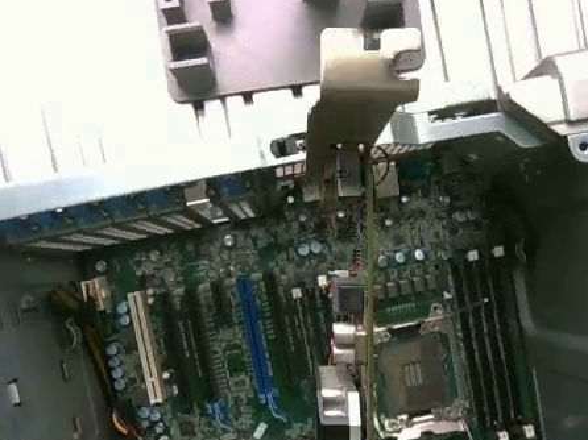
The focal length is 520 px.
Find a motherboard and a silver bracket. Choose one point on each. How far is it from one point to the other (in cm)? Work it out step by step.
Motherboard: at (223, 316), depth ≈ 40.0 cm
Silver bracket: at (571, 92), depth ≈ 25.5 cm
Difference across the image ≈ 22.9 cm
Depth difference = 40.0 − 25.5 = 14.5 cm
Distance = √(difference across the image² + depth difference²) = √(22.9² + 14.5²) = 27.1 cm
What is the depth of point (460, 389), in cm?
41.0
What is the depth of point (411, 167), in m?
0.395
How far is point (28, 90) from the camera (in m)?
0.408
